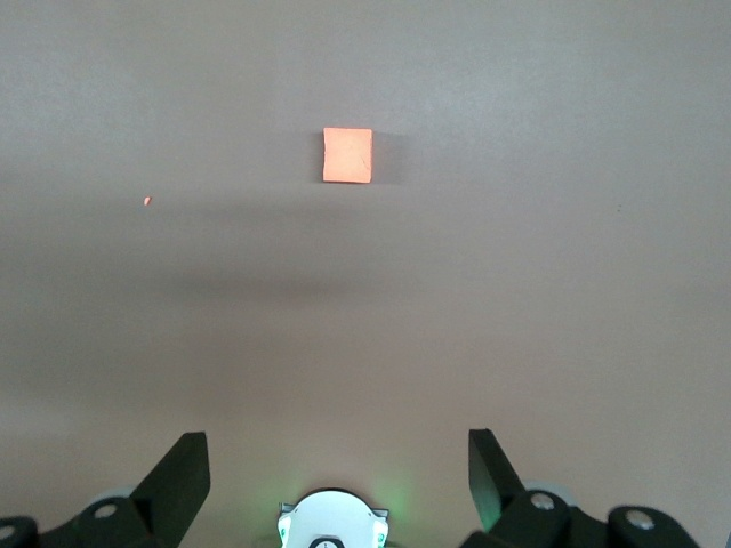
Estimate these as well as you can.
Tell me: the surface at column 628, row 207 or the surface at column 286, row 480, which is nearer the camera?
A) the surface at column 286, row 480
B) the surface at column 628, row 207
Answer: B)
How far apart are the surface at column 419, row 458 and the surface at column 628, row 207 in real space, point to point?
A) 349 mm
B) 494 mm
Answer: B)
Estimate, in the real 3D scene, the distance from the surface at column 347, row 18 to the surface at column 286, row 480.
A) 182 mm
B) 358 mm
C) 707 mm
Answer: C)
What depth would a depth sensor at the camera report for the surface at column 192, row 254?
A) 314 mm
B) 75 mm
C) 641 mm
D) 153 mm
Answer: C)
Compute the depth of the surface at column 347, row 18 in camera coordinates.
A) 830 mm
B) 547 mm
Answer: B)
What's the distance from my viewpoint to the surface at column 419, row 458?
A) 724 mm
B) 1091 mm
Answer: A)
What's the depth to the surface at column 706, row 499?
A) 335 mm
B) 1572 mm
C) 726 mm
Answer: C)
